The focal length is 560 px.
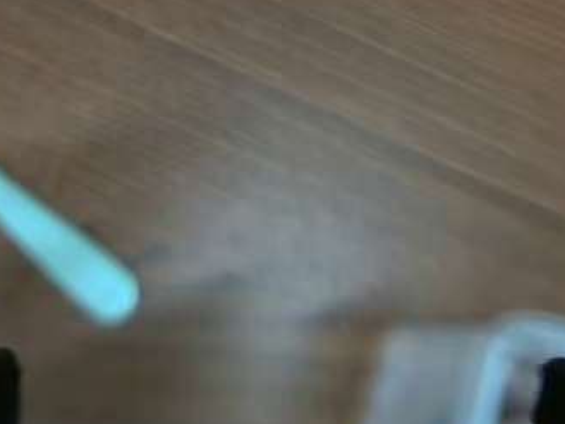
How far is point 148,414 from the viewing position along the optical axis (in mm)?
241

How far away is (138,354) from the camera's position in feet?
0.794

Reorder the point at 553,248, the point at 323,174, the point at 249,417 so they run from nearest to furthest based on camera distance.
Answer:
the point at 249,417 → the point at 323,174 → the point at 553,248

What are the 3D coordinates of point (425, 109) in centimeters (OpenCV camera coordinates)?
(7.4, -5.4, 28.8)

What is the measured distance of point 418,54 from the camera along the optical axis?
0.291m

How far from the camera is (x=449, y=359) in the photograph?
27.6 cm

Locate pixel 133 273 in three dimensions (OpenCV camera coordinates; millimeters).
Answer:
(-65, 27, 245)

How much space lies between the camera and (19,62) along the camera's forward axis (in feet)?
0.793

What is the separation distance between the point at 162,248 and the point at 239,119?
0.070 meters

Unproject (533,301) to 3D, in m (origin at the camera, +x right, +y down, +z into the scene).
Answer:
(0.131, 0.046, 0.292)

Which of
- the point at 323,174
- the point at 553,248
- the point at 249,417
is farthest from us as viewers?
the point at 553,248

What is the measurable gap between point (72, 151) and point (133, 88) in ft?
0.129

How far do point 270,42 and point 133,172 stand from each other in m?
0.093

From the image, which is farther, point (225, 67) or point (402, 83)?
point (402, 83)

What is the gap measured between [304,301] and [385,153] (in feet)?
0.275

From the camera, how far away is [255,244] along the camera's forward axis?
0.259 meters

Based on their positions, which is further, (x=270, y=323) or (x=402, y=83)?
(x=402, y=83)

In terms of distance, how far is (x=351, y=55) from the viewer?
0.281 metres

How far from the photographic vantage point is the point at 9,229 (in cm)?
23.4

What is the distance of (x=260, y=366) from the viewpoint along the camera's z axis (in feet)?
0.834

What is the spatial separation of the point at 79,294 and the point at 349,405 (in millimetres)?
131

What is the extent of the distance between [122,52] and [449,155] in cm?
17.0
